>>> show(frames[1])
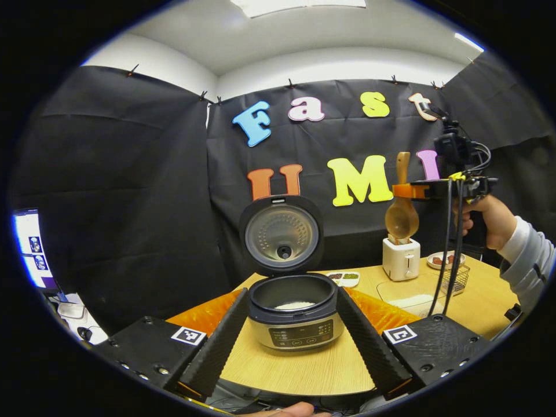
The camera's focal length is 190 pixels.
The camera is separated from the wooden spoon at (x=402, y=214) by 326 mm.
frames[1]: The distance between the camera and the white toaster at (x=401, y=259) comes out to 536 mm.
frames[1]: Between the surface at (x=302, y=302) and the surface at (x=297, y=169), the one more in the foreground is the surface at (x=302, y=302).
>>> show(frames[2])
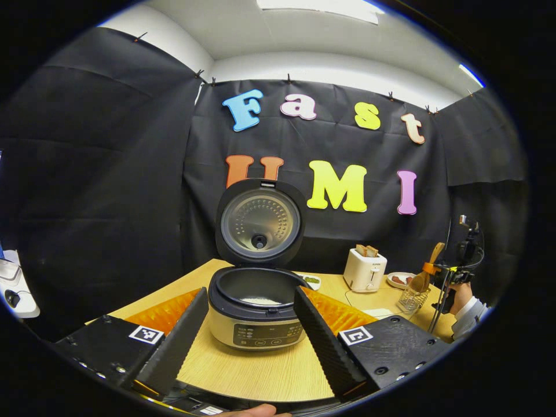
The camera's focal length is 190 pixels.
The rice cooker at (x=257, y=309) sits 258 mm from the camera.
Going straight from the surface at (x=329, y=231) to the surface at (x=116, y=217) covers 1028 mm.
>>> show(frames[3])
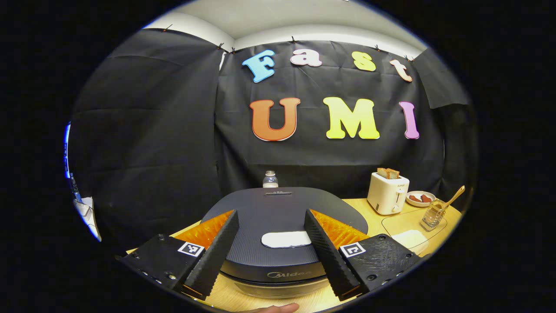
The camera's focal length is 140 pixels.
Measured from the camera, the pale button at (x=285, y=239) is 115 mm away.
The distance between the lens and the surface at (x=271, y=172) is 530 mm.
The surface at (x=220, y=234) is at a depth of 90 mm.
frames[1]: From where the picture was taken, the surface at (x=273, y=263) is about 479 mm away.
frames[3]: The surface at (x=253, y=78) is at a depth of 798 mm.
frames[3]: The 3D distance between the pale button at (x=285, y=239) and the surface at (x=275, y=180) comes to 413 mm.
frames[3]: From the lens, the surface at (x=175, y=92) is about 536 mm away.
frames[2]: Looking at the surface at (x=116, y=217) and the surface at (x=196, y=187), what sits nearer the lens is the surface at (x=116, y=217).
